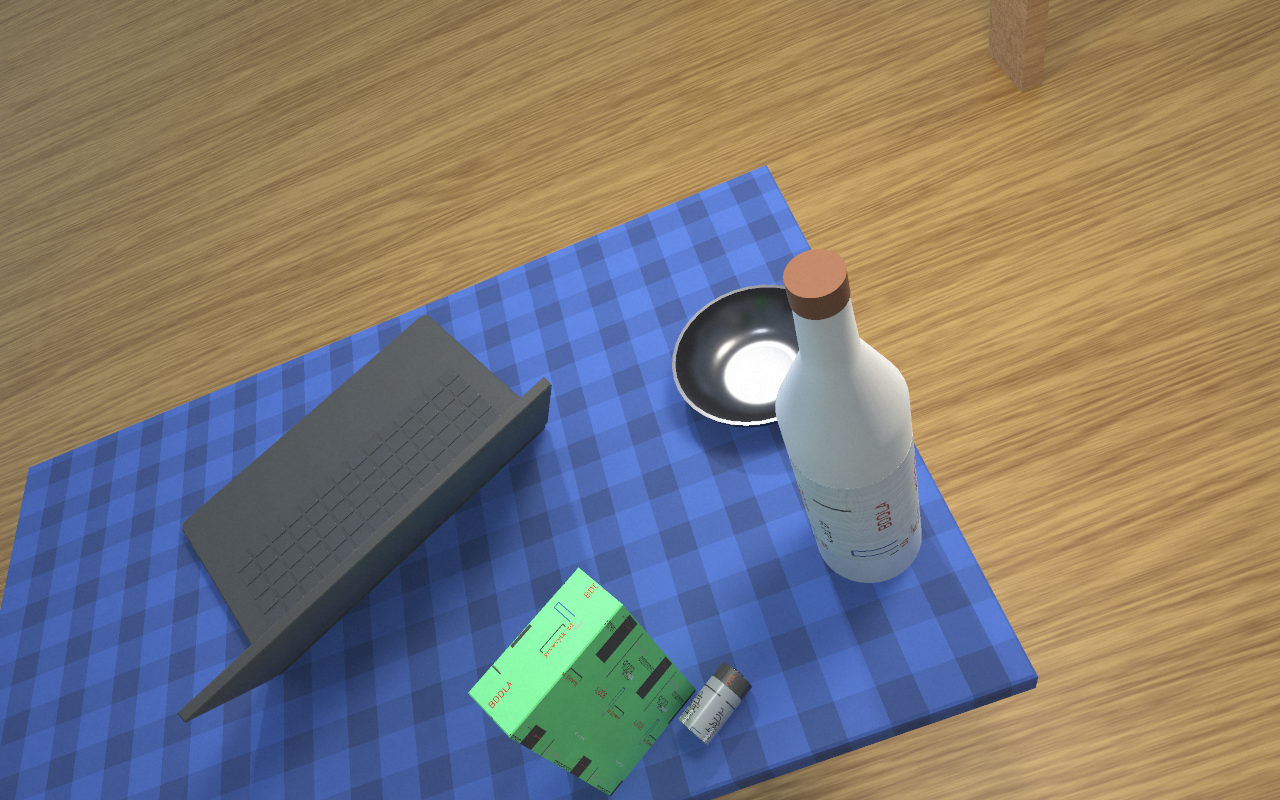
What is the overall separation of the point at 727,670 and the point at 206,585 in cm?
50.1

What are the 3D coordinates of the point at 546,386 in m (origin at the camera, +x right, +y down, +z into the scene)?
(-0.064, -0.009, 0.615)

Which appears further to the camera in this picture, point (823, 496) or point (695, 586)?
point (695, 586)

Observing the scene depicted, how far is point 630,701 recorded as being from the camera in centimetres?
57.1

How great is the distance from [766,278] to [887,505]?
32.8 cm

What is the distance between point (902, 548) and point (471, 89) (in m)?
2.080

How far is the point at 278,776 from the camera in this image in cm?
70.2

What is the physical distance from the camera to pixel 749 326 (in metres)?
0.792

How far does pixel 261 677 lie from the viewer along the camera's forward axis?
67.3 centimetres

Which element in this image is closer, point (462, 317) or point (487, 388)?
point (487, 388)

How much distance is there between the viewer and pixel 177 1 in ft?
10.509

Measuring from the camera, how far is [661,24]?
228.5cm

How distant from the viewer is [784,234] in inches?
33.50

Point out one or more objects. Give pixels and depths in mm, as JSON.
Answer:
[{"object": "box", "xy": [584, 686], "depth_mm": 516}, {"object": "battery", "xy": [715, 703], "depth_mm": 609}]

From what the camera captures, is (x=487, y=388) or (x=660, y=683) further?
(x=487, y=388)

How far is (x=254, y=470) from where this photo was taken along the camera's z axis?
869 millimetres

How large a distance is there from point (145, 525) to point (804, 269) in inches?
29.54

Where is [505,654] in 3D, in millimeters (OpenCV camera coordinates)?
(-76, 143, 508)
